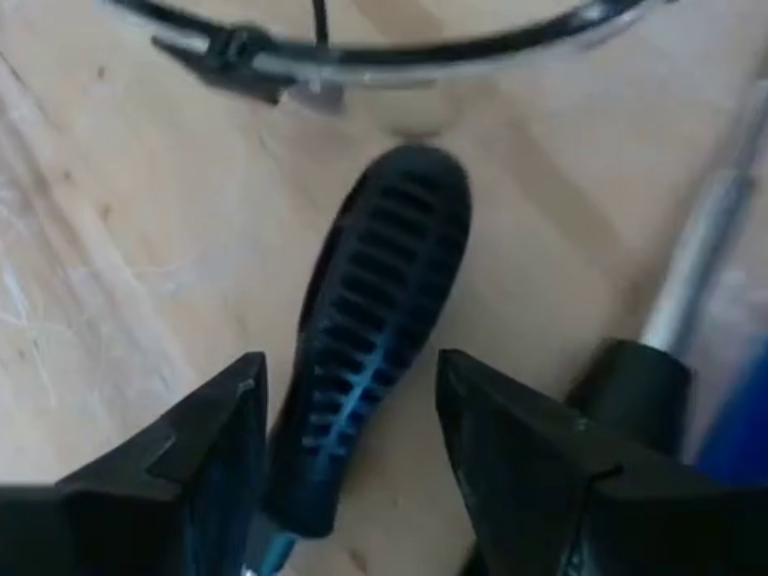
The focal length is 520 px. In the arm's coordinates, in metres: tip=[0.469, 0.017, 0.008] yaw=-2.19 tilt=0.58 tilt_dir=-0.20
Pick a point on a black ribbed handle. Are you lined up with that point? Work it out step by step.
Black ribbed handle: pixel (368, 327)
Spot straight below the gripper: (358, 372)
Offset right in the image ~ 0.004 m
Offset up in the image ~ 0.009 m
Image right, in the arm's axes = (cos(yaw), sin(yaw)) = (cos(-2.19), sin(-2.19)) = (-0.580, -0.814)
Image up, in the arm's axes = (-sin(yaw), cos(yaw)) = (0.814, -0.580)
Move = offset right * image right + offset up * image up = 0.004 * (-0.580, -0.814) + 0.009 * (0.814, -0.580) = (0.005, -0.008) m
New position = tip + move = (0.469, 0.017) + (0.005, -0.008) = (0.474, 0.009) m
Distance to move = sqrt(0.005**2 + (-0.008)**2) = 0.009 m
Lined up (within 0.02 m)? 0.009 < 0.02, so yes
